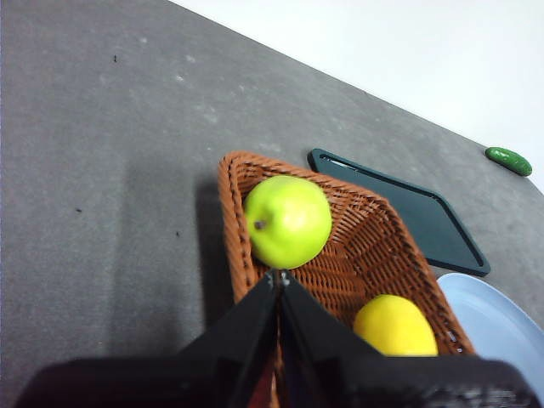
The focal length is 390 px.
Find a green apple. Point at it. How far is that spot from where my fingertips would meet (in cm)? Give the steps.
Where the fingertips would meet: pixel (278, 282), depth ≈ 13.3 cm
Green apple: pixel (287, 210), depth ≈ 27.6 cm
Forward = object depth - fingertip depth = 27.6 - 13.3 = 14.3 cm
Right of the fingertips ≈ 0.7 cm
Down from the fingertips ≈ -2.3 cm
Straight-line distance = √(forward² + right² + down²) = √(14.3² + 0.7² + (-2.3)²) = 14.5 cm
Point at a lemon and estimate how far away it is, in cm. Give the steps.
Location: (389, 322)
Opposite edges: (354, 325), (429, 325)
Size in the image = 429 - 354 = 75 px
Physical size ≈ 5.4 cm
Depth = focal length × physical size / size in the image = 390 × 5.4 / 75 = 28.1 cm
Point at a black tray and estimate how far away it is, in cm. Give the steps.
Location: (439, 233)
Opposite edges: (351, 161), (487, 272)
Size in the image = √((487 - 351)² + (272 - 161)²) = 176 px
Physical size ≈ 24.3 cm
Depth = focal length × physical size / size in the image = 390 × 24.3 / 176 = 53.8 cm
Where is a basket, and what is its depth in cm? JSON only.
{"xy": [371, 257], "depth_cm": 38.4}
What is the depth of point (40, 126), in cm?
32.3
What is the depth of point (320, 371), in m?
0.071
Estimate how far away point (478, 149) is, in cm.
103.3
